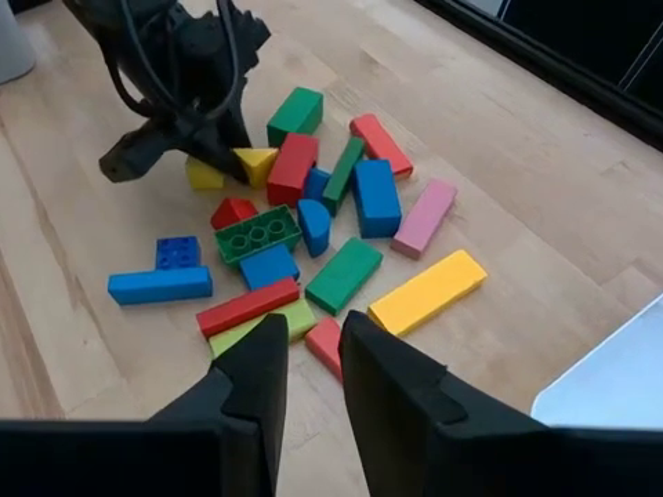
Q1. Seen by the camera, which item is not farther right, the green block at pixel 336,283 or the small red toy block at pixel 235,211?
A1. the small red toy block

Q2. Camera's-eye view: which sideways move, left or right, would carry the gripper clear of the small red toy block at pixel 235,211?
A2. right

